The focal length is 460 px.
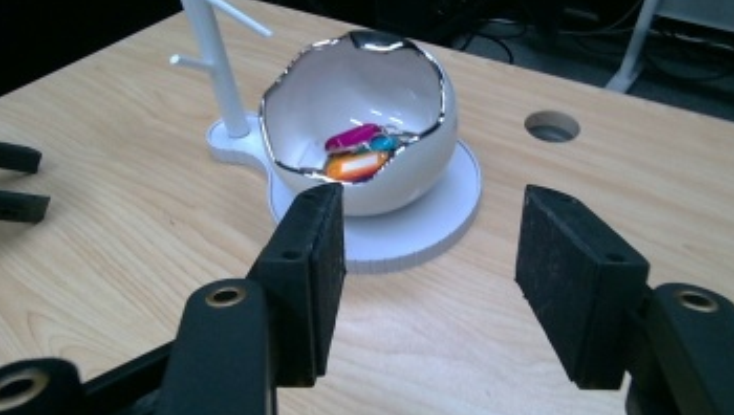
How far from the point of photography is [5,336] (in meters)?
0.315

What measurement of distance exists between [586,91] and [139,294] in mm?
435

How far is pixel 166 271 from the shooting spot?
33.9cm

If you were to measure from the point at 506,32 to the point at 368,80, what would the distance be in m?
1.774

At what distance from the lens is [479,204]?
352 millimetres

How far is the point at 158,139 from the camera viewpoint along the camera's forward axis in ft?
1.492

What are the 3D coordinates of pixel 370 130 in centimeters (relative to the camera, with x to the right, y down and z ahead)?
(0.3, -6.1, 36.7)

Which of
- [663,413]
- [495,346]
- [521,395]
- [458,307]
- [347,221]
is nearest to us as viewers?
[663,413]

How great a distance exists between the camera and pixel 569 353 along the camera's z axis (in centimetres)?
8.0

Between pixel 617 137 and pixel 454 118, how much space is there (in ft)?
0.633

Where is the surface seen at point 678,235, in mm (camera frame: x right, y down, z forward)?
(224, 20, 312)

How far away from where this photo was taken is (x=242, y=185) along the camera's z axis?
39.6cm

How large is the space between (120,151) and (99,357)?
0.221m

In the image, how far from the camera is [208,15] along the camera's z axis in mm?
347

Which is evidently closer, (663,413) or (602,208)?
(663,413)

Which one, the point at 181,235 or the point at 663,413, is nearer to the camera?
the point at 663,413

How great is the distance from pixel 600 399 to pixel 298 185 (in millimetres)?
217

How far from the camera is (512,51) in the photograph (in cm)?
179.3

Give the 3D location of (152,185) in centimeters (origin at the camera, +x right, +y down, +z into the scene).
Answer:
(-18.6, -1.9, 40.8)

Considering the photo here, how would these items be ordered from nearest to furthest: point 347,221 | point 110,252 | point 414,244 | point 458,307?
point 458,307 → point 414,244 → point 347,221 → point 110,252

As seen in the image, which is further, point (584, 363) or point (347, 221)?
point (347, 221)

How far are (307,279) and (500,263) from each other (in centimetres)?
26.0

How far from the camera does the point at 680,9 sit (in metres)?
1.343
